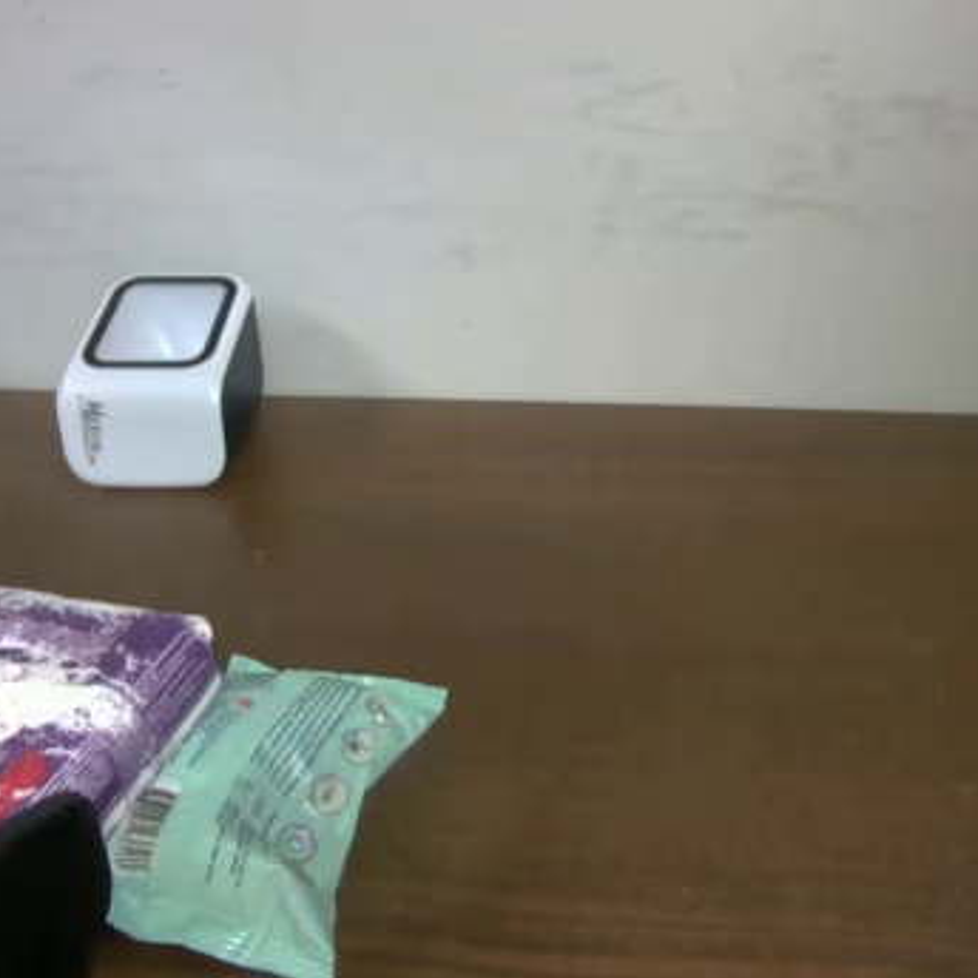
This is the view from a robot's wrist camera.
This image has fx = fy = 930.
the pale green printed plastic packet at (237, 828) along-axis offset from the gripper tips	126 millimetres
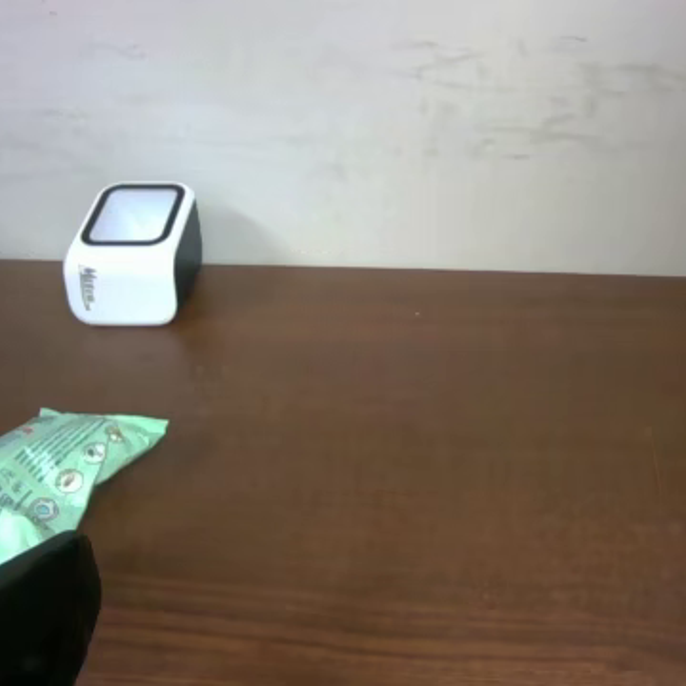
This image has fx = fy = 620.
the pale green printed plastic packet at (12, 498) along-axis offset from the gripper tips	142 millimetres
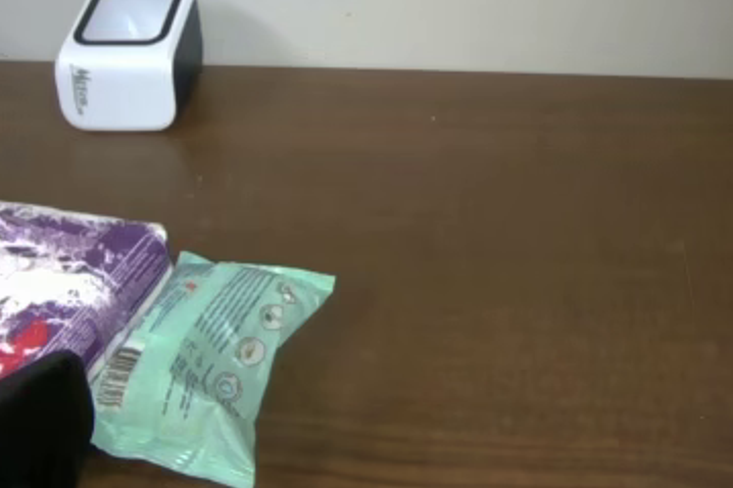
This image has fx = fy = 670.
the pale green printed plastic packet at (180, 384) along-axis offset from the gripper tips	122 millimetres
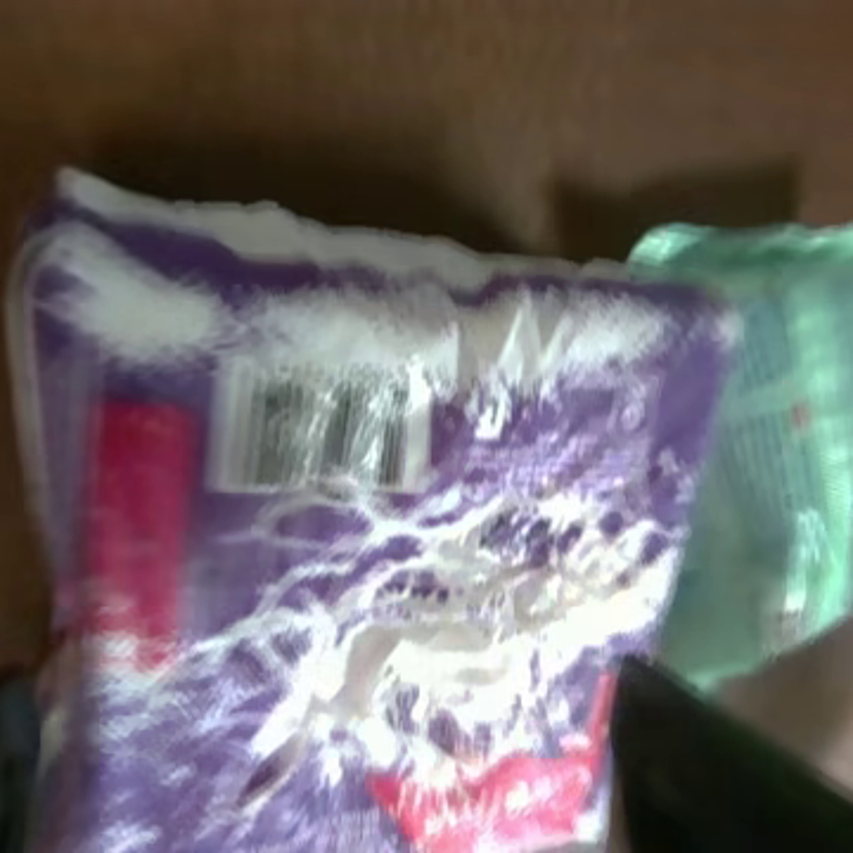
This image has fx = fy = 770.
the pale green printed plastic packet at (766, 593) along-axis offset from the gripper tips	80 millimetres
